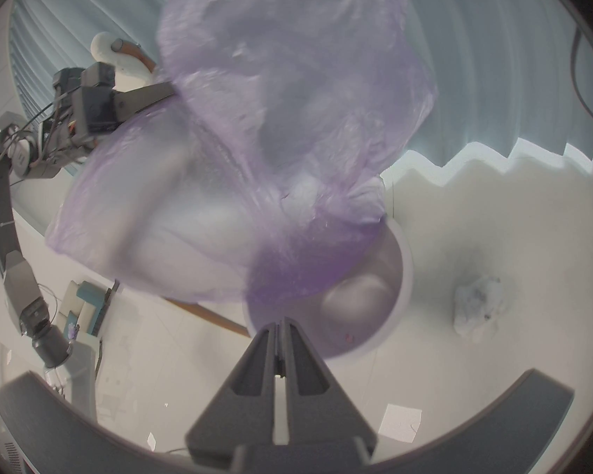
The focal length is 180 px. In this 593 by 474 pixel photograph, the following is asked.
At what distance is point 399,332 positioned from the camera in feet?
1.011

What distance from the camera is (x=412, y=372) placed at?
249 mm

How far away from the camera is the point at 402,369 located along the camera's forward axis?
10.28 inches

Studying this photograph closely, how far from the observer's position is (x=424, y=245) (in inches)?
14.32

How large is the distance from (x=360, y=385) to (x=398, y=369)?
0.247 feet

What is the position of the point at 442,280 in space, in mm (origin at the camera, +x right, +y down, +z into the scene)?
(304, 89, 312)

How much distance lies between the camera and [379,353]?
30.3 cm

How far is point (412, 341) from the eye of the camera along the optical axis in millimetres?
284

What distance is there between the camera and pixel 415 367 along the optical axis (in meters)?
0.252

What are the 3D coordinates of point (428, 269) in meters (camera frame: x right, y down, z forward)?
(0.283, 0.071, 0.338)

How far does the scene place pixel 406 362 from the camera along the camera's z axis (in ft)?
0.872

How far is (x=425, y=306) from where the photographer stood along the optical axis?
0.309 meters

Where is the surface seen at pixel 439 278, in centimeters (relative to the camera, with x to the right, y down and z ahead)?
(29.8, 8.7, 31.8)
